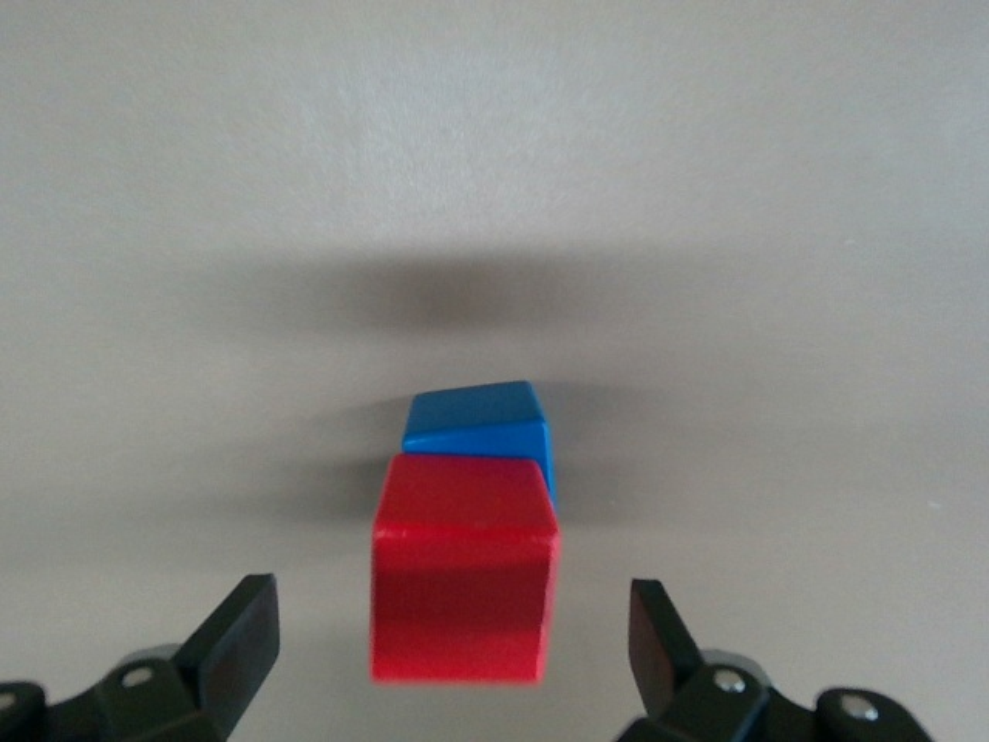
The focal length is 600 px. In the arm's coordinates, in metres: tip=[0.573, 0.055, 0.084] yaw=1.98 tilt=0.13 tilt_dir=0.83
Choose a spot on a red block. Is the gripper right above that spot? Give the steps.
Red block: pixel (464, 568)
Where the gripper would land: (459, 591)
Gap right in the picture ~ 0.002 m
Gap up in the picture ~ 0.011 m
Picture right, in the arm's axes = (cos(yaw), sin(yaw)) = (cos(1.98), sin(1.98)) = (-0.398, 0.917)
Picture up, in the arm's axes = (-sin(yaw), cos(yaw)) = (-0.917, -0.398)
Move = gap right * picture right + gap up * picture up = 0.002 * (-0.398, 0.917) + 0.011 * (-0.917, -0.398) = (-0.011, -0.003) m
Target = tip + move = (0.573, 0.055) + (-0.011, -0.003) = (0.562, 0.052) m
Length of the move = sqrt((-0.011)**2 + (-0.003)**2) = 0.011 m
Lined up (within 0.02 m)? 0.011 < 0.02, so yes
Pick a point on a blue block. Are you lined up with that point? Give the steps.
Blue block: pixel (482, 419)
Where the gripper would land: (459, 591)
Gap right in the picture ~ 0.009 m
Gap up in the picture ~ 0.031 m
Picture right, in the arm's axes = (cos(yaw), sin(yaw)) = (cos(1.98), sin(1.98)) = (-0.398, 0.917)
Picture up, in the arm's axes = (-sin(yaw), cos(yaw)) = (-0.917, -0.398)
Move = gap right * picture right + gap up * picture up = 0.009 * (-0.398, 0.917) + 0.031 * (-0.917, -0.398) = (-0.032, -0.004) m
Target = tip + move = (0.573, 0.055) + (-0.032, -0.004) = (0.541, 0.051) m
Length of the move = sqrt((-0.032)**2 + (-0.004)**2) = 0.032 m
Lined up (within 0.02 m)? 0.032 >= 0.02, so no
